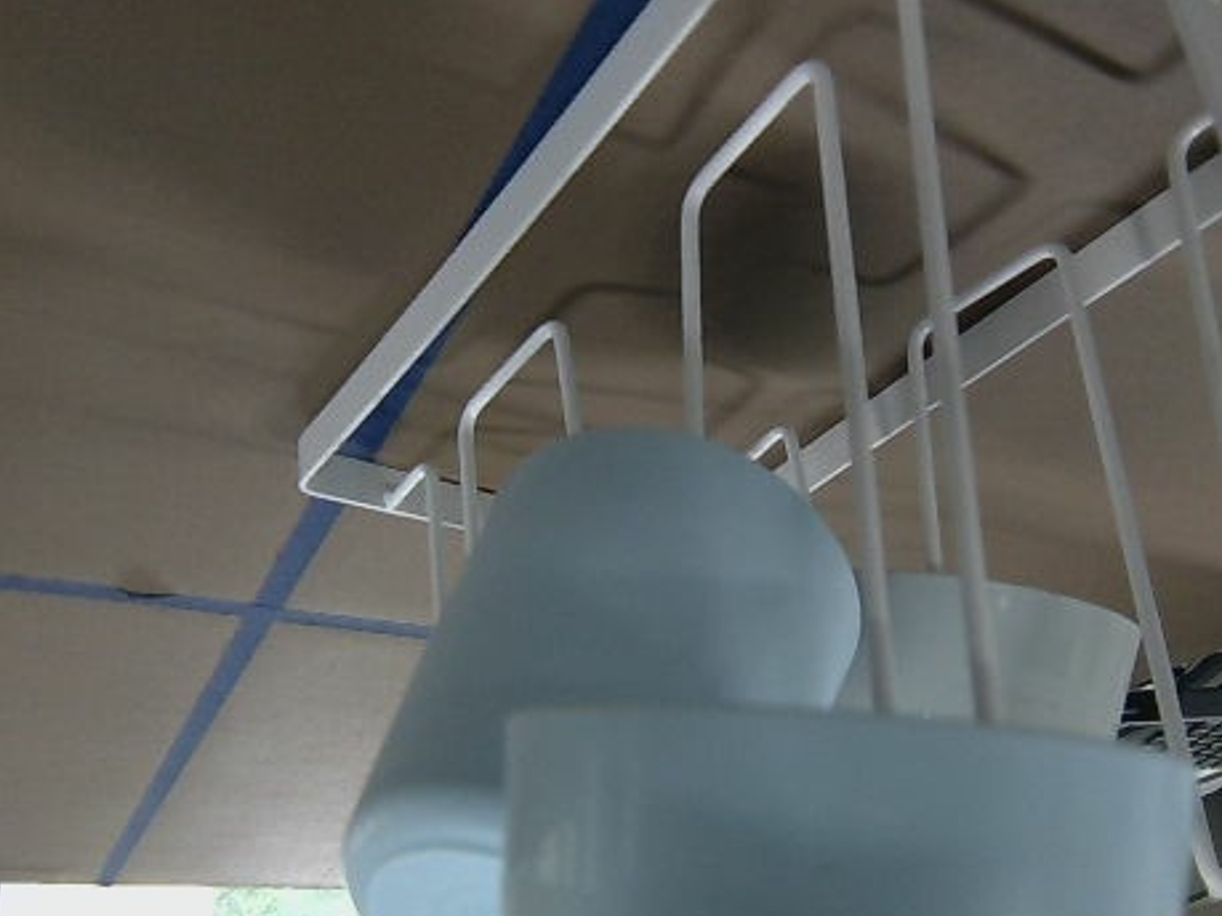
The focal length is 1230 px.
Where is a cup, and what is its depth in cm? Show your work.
Location: (648, 571)
Edge pixels: (348, 884), (785, 485)
Size in the image = √((785 − 348)² + (884 − 485)²) = 592 px
Physical size ≈ 9.5 cm
Depth = focal length × physical size / size in the image = 1230 × 9.5 / 592 = 19.7 cm
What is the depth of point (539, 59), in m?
0.227
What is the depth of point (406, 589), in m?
0.417
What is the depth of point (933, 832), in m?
0.110
